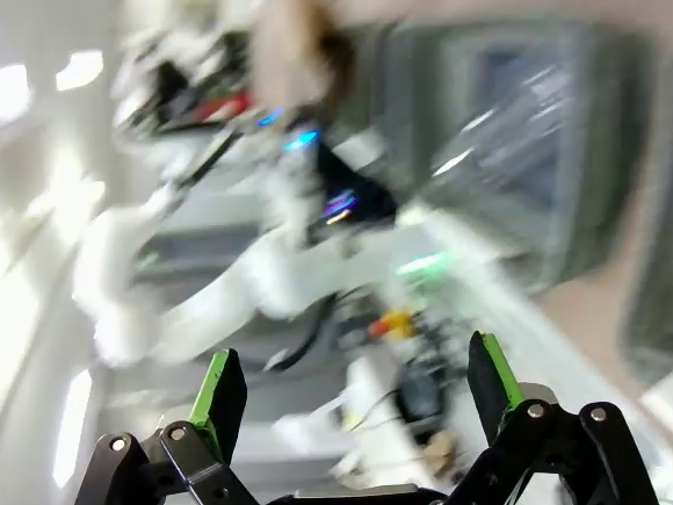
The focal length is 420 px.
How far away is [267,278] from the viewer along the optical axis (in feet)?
2.663

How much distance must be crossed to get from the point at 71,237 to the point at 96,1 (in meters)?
2.799

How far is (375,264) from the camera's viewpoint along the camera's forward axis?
875mm

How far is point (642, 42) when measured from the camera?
0.251m

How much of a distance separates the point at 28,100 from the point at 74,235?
4.730 feet

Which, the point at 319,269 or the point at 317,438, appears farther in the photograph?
the point at 317,438

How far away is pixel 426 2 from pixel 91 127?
14.847 feet

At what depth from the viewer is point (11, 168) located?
222.3 centimetres

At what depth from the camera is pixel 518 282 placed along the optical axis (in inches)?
14.00

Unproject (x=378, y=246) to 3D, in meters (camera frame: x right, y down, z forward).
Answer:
(0.089, -0.012, 0.883)

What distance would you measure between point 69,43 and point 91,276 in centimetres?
378.8

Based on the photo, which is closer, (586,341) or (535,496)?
(586,341)

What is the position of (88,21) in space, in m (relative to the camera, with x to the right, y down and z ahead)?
(-2.718, -2.526, 3.566)

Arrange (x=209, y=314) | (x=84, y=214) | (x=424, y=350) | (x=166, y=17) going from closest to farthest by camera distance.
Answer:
1. (x=209, y=314)
2. (x=424, y=350)
3. (x=84, y=214)
4. (x=166, y=17)

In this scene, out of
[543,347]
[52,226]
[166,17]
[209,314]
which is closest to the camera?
[543,347]

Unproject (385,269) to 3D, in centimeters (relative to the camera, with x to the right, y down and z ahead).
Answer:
(10.3, 3.7, 88.2)

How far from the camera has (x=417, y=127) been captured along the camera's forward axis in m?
0.512

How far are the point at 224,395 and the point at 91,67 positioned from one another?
5070 mm

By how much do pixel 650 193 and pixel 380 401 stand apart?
2.868 feet

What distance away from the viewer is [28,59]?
2.342 meters

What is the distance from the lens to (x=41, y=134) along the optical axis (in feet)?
8.859

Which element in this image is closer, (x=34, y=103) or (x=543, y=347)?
(x=543, y=347)

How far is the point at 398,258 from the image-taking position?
2.864 ft
